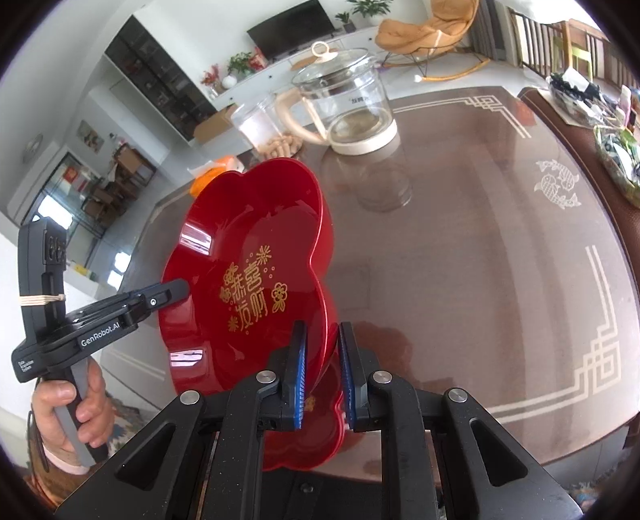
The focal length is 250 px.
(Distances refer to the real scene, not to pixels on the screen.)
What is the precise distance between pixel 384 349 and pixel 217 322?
0.175 m

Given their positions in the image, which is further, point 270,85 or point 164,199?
point 270,85

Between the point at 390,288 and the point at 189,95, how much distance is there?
3.575m

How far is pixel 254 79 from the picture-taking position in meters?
2.251

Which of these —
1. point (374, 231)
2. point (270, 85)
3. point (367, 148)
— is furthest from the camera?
point (270, 85)

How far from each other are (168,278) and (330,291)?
19.8 cm

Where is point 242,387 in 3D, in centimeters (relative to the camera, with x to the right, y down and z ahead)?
(-2.5, 4.1, 7.0)

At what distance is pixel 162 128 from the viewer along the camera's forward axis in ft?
11.005

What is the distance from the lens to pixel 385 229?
0.332 meters

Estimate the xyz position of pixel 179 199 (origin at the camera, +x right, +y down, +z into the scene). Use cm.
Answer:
(-48.7, -21.1, 75.3)

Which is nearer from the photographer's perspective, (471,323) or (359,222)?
(471,323)

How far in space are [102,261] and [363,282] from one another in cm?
475.0

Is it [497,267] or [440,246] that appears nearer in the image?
[497,267]

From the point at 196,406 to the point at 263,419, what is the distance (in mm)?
21

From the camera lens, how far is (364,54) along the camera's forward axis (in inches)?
11.45

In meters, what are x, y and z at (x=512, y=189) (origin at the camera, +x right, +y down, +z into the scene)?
(0.274, -0.101, 0.267)

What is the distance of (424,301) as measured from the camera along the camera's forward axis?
0.260 meters

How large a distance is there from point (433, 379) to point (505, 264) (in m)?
0.155

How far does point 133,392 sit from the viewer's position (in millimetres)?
400

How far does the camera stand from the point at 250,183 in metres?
0.183

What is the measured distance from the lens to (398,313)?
268 millimetres

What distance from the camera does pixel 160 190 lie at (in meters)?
2.874

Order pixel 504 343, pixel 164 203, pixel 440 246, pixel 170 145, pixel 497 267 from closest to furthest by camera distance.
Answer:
pixel 504 343, pixel 497 267, pixel 440 246, pixel 164 203, pixel 170 145
